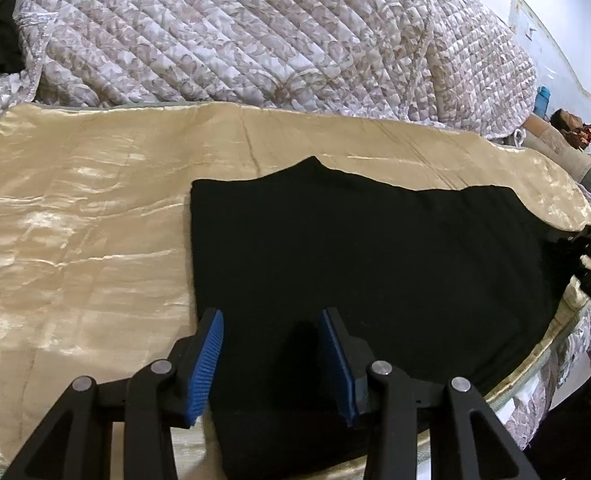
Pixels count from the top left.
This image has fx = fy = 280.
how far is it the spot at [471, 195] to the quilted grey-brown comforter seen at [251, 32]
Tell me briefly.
About 424 mm.
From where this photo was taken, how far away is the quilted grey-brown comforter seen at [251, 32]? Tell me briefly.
373 mm or so.
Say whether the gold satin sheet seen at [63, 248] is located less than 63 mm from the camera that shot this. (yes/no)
no
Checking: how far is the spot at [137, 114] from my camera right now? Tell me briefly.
Looks like 330 mm.
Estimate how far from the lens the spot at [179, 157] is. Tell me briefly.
263 mm or so.
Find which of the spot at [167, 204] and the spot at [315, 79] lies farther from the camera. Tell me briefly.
The spot at [315, 79] is deeper.
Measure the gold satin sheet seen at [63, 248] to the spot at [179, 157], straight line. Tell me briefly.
They're about 155 mm apart.
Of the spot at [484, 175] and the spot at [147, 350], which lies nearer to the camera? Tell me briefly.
The nearer one is the spot at [147, 350].
